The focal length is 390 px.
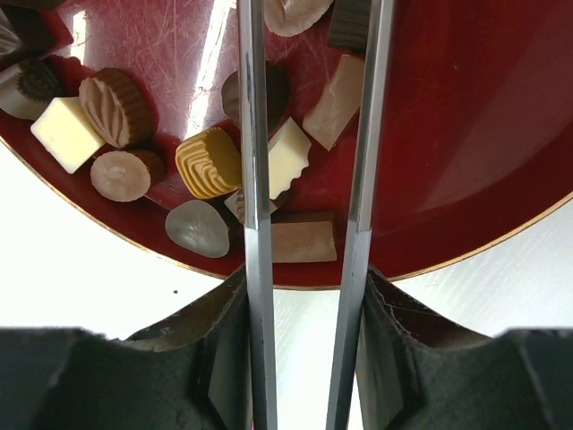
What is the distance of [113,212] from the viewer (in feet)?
0.646

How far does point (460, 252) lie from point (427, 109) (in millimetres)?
59

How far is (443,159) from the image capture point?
0.525 feet

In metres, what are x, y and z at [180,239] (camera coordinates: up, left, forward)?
(-0.012, 0.052, 0.194)

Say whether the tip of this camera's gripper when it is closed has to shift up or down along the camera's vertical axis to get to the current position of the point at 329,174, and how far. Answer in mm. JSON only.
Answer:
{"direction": "up", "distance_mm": 36}

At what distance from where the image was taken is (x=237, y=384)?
3.58 inches

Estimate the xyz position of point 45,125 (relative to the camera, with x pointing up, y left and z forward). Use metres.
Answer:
(0.041, 0.111, 0.185)

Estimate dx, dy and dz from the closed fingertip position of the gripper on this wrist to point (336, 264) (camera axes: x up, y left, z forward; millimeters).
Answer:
(-6, -15, 29)

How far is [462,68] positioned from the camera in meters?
0.143

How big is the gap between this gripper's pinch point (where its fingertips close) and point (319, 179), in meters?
0.044

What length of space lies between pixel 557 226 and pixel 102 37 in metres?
0.218

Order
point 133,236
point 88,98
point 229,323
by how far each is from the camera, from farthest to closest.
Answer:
point 133,236 → point 88,98 → point 229,323

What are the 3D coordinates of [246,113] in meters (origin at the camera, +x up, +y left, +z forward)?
(0.024, 0.009, 0.093)

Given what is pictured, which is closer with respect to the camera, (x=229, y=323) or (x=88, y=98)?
(x=229, y=323)

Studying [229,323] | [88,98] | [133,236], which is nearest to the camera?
[229,323]

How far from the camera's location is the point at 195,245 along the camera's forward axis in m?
0.193

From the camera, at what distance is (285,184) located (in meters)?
0.159

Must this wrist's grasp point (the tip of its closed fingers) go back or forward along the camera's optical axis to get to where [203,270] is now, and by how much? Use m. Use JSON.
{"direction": "forward", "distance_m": 0.041}

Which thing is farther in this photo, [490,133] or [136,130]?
[136,130]

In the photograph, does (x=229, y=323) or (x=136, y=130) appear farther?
(x=136, y=130)

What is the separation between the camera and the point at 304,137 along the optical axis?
0.162 m

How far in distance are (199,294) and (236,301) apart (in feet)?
0.486

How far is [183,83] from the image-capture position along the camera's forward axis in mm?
174

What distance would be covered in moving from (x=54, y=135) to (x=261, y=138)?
0.139 metres

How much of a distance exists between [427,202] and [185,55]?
12.4 cm

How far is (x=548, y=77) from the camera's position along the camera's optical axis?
13.7 centimetres

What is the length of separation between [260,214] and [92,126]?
0.126 meters
